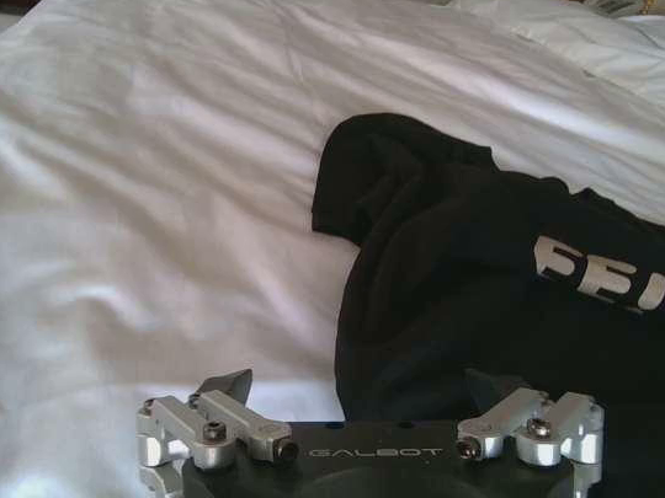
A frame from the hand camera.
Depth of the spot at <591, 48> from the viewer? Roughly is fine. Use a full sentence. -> The spot at <591, 48> sits 110 centimetres from the camera.
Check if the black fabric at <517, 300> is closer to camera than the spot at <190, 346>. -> no
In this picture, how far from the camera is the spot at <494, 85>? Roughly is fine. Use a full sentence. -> From where the picture was taken, the spot at <494, 85> is about 78 centimetres away.
